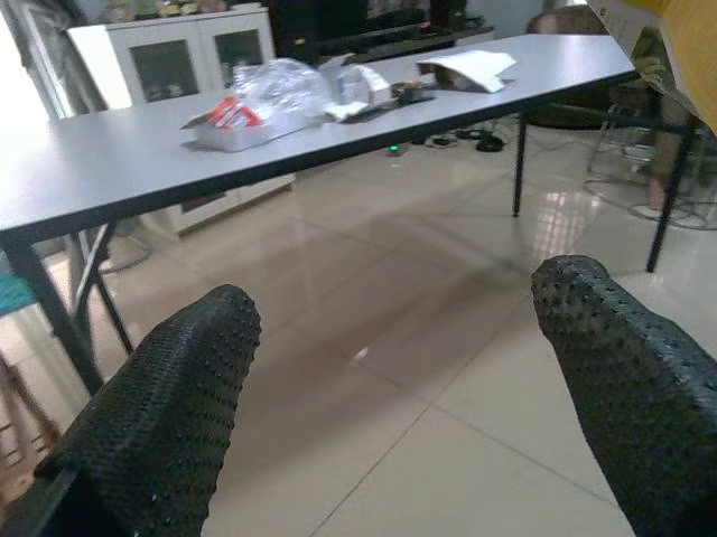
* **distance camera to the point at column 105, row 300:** 1.107 m
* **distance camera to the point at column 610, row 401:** 0.072 m
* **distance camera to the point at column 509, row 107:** 0.800 m
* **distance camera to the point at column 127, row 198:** 0.529 m
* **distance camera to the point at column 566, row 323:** 0.090 m
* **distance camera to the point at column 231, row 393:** 0.086 m
